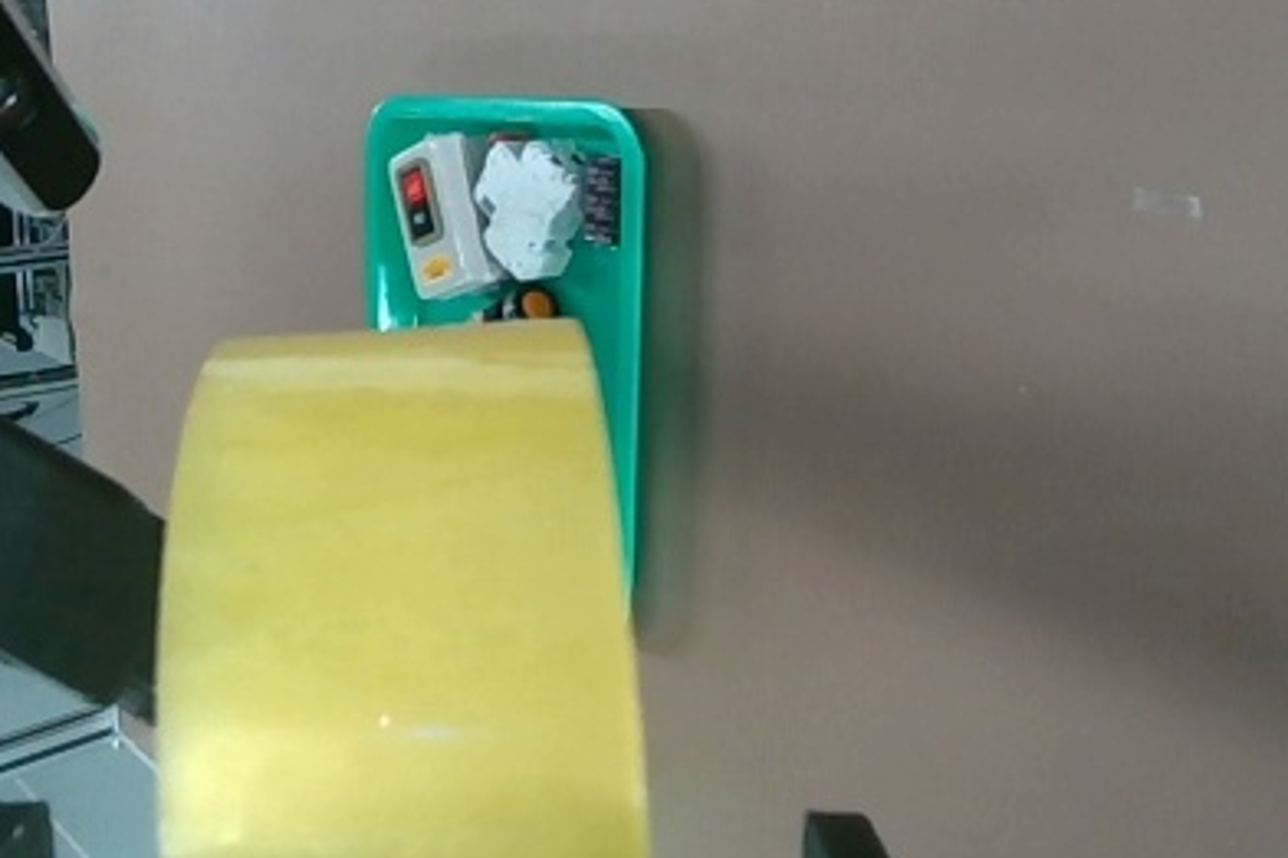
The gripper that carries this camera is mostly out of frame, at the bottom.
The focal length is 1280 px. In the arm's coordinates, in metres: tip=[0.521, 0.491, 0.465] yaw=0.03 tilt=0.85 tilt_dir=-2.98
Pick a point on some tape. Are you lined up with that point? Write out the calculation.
Tape: pixel (402, 800)
Where the gripper would land if lowered vertically: (440, 839)
Offset right in the image ~ 0.007 m, ignoring height (the point only appears left of the landing spot because of the viewpoint)
Offset up in the image ~ 0.013 m
Image right, in the arm's axes = (cos(yaw), sin(yaw)) = (cos(0.03), sin(0.03)) = (1.000, 0.030)
Image up, in the arm's axes = (-sin(yaw), cos(yaw)) = (-0.030, 1.000)
Move = offset right * image right + offset up * image up = 0.007 * (1.000, 0.030) + 0.013 * (-0.030, 1.000) = (0.007, 0.013) m
Target = tip + move = (0.521, 0.491) + (0.007, 0.013) = (0.528, 0.504) m
Distance to move = sqrt(0.007**2 + 0.013**2) = 0.015 m
Lined up (within 0.02 m)? 0.015 < 0.02, so yes
